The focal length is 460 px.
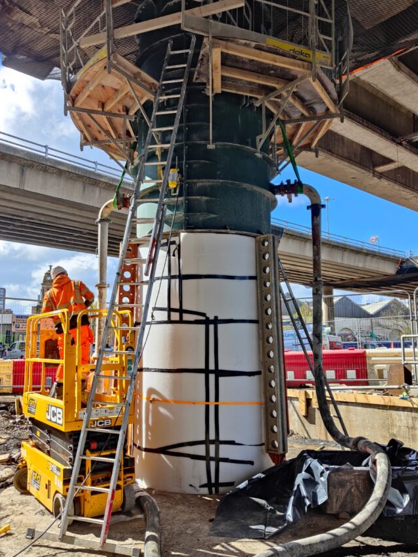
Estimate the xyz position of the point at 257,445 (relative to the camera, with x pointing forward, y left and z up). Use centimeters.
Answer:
(747, -79, -272)

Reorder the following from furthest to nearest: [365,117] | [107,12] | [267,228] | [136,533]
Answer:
[365,117] > [267,228] > [107,12] > [136,533]

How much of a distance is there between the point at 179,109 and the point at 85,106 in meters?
2.42

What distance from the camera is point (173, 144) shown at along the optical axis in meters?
7.28

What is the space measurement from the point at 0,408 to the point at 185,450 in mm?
7716

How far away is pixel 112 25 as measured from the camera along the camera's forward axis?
23.6ft

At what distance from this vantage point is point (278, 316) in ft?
26.4

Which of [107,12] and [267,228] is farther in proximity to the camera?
[267,228]

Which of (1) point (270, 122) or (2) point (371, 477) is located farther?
(1) point (270, 122)

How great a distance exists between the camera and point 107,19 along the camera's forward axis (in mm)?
7141

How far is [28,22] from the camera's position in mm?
9410

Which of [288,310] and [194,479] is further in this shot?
[288,310]

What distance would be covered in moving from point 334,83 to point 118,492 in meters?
7.88

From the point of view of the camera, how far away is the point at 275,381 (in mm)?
7542

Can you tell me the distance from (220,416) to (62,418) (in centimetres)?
257

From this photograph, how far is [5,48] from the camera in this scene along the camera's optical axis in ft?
33.4

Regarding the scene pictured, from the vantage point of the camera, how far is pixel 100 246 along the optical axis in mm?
9734

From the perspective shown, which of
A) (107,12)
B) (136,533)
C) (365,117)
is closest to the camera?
(136,533)

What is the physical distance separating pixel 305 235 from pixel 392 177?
23.0 meters

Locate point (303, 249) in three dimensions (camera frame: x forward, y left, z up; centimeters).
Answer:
(3866, -792, 243)

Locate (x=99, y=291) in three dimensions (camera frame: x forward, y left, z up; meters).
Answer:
(9.57, 2.28, -0.28)

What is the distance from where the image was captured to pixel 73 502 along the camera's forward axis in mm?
5645

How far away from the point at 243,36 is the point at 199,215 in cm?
277
